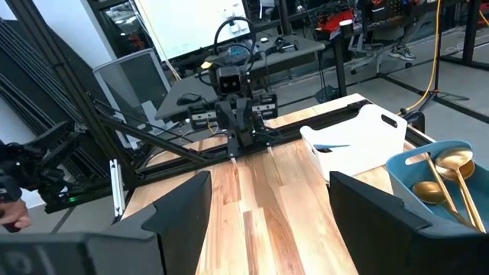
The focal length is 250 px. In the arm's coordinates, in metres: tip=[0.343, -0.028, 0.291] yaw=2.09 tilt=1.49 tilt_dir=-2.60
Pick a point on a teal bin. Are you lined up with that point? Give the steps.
Teal bin: pixel (406, 174)
Going straight down, the gripper lands: below the image
Gap right in the image ≈ 0.207 m
Gap up in the image ≈ 0.274 m
Image right, in the arm's axes = (cos(yaw), sin(yaw)) = (cos(2.09), sin(2.09)) = (-0.496, 0.868)
Image up, in the arm's axes = (-sin(yaw), cos(yaw)) = (-0.868, -0.496)
Move = gap right · image right + gap up · image up = 0.207 · (-0.496, 0.868) + 0.274 · (-0.868, -0.496) = (-0.341, 0.044) m
New position = tip + move = (0.343, -0.028) + (-0.341, 0.044) = (0.002, 0.016) m
Distance to move = √((-0.341)² + 0.044²) = 0.344 m
Lined up (within 0.02 m)? 0.344 ≥ 0.02, so no
